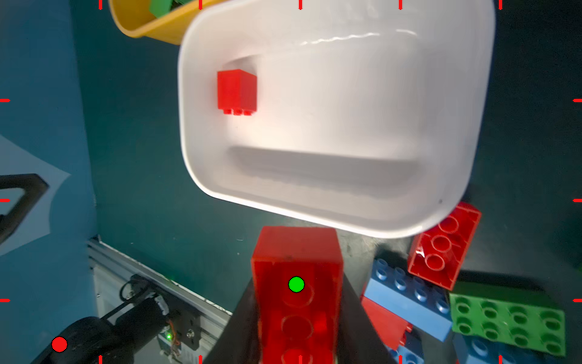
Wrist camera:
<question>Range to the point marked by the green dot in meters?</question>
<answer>0.069 metres</answer>
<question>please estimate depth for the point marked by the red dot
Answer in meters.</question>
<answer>0.269 metres</answer>
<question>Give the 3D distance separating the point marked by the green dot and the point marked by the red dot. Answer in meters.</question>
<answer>0.408 metres</answer>
